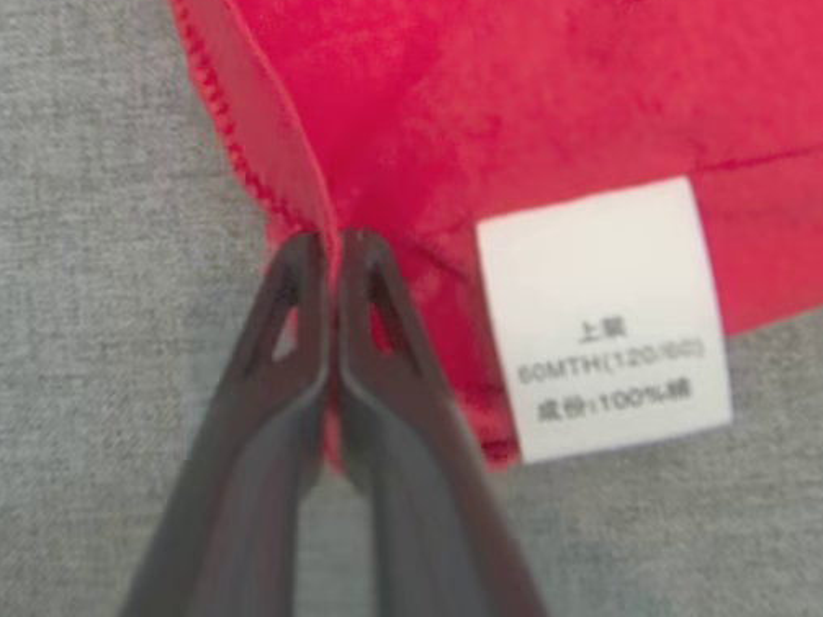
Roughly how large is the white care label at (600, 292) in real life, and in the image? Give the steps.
Physical span ≈ 3.1 cm
Endpoints: (581, 198), (633, 444)
Span in the image = √((633 - 581)² + (444 - 198)²) = 251 px
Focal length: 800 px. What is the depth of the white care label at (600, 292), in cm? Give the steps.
Distance = focal length × physical span / span in the image = 800 × 3.1 / 251 = 9.9 cm
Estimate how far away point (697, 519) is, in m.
0.12
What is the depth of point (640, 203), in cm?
9.6
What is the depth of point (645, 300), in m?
0.10
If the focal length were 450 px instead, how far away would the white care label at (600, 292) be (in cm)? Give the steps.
Distance = focal length × physical span / span in the image = 450 × 3.1 / 251 = 5.6 cm
